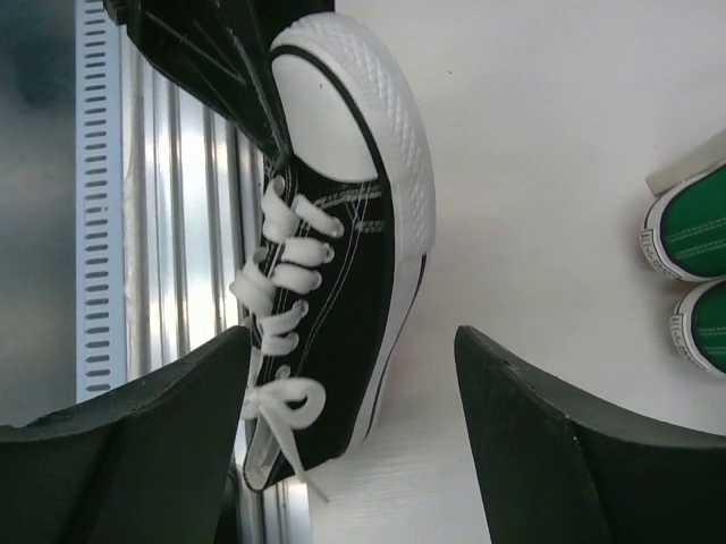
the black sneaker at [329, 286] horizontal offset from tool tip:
0.4 in to the left.
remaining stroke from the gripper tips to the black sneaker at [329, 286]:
1.7 in.
